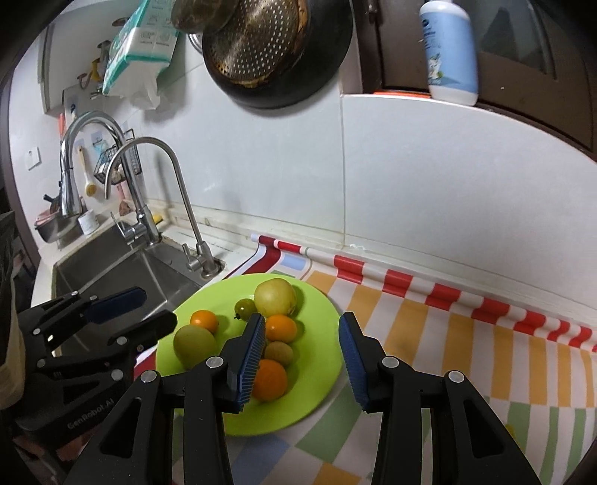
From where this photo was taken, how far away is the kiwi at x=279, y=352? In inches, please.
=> 8.3 in.
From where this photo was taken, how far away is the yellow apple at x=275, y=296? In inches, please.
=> 10.0 in.
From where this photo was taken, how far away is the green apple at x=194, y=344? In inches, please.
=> 8.0 in.
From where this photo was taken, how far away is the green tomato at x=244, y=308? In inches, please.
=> 10.4 in.
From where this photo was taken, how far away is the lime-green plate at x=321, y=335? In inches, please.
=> 9.4 in.
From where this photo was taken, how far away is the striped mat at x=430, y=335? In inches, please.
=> 9.2 in.
